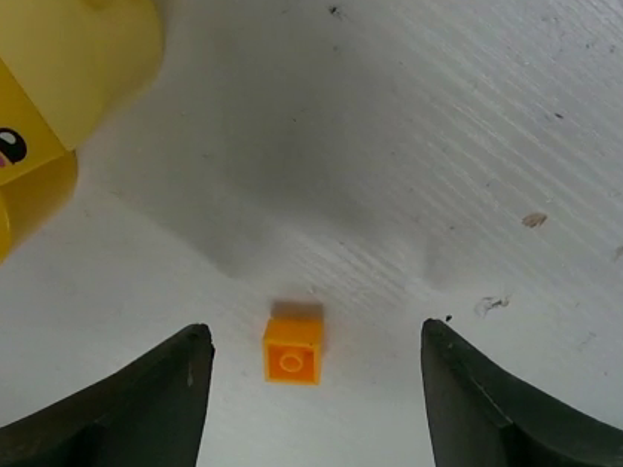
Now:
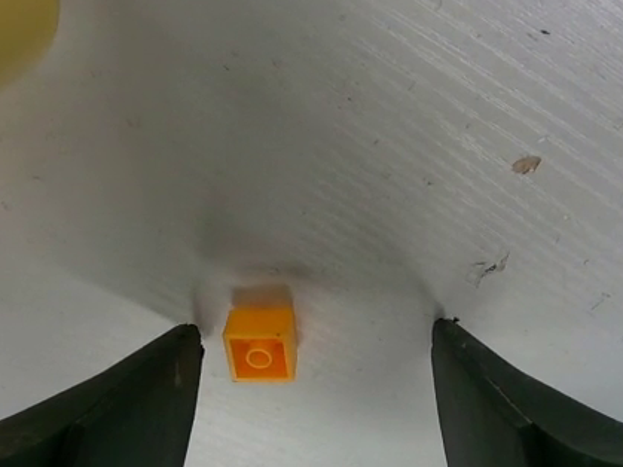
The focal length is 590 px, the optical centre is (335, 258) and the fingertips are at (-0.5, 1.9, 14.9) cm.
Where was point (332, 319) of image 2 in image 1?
[356, 334]
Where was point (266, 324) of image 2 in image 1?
[300, 334]
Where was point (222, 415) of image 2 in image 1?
[248, 411]
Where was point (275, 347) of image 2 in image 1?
[306, 354]
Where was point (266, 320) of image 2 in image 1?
[300, 331]
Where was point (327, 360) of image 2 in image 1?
[348, 370]
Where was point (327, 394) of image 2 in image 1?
[344, 400]
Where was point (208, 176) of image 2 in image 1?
[265, 205]
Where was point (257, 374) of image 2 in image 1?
[288, 376]
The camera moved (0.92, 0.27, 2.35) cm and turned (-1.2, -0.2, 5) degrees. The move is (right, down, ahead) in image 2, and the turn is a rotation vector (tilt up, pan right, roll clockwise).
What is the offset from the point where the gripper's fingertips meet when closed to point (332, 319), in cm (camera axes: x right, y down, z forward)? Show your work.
In image 1: (356, 334)
Lens distortion: small
Corrected for the turn = (356, 334) rotated by (1.2, 0.2, -5) degrees = (364, 319)
Disparity in x = 364 − 332 = 32 px
Pixels from centre = 364 − 335 = 29 px
Depth = (focal length × move right − pixels from centre × move ahead) ÷ disparity = (590 × 0.92 − 29 × 2.35) ÷ 32 = (542.8 − 68.15) ÷ 32 = 474.65 ÷ 32 = 14.8 cm
Right of the camera = (x − centre x) × depth ÷ focal length = (332 − 335) × 14.8 ÷ 590 = -0.1 cm
Down from the camera = (y − centre y) × depth ÷ focal length = (319 − 258) × 14.8 ÷ 590 = 1.5 cm
From the fingertips = (right, down, depth) − fingertips = (-0.1, 1.5, 14.8) − (-0.5, 1.9, 14.9) = (0.4, -0.4, -0.1) cm
Between the fingers? yes
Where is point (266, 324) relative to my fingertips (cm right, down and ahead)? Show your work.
In image 1: (300, 334)
Lens distortion: small
Corrected for the turn = (300, 334) rotated by (1.2, 0.2, -5) degrees = (308, 324)
Disparity in x = 308 − 266 = 42 px
Pixels from centre = 308 − 335 = -27 px
Depth = (focal length × move right − pixels from centre × move ahead) ÷ disparity = (590 × 0.92 − (-27) × 2.35) ÷ 42 = (542.8 − (-63.45)) ÷ 42 = 606.25 ÷ 42 = 14.4 cm
Right of the camera = (x − centre x) × depth ÷ focal length = (266 − 335) × 14.4 ÷ 590 = -1.7 cm
Down from the camera = (y − centre y) × depth ÷ focal length = (324 − 258) × 14.4 ÷ 590 = 1.6 cm
From the fingertips = (right, down, depth) − fingertips = (-1.7, 1.6, 14.4) − (-0.5, 1.9, 14.9) = (-1.2, -0.3, -0.5) cm
Between the fingers? yes
